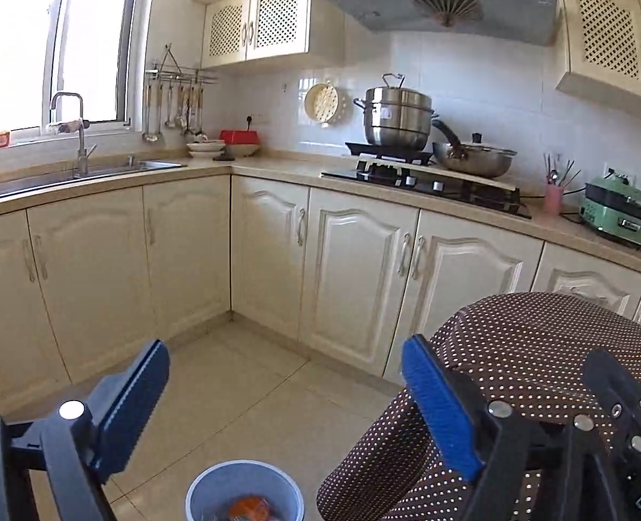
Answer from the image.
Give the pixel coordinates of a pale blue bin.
(245, 511)
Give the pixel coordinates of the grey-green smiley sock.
not found
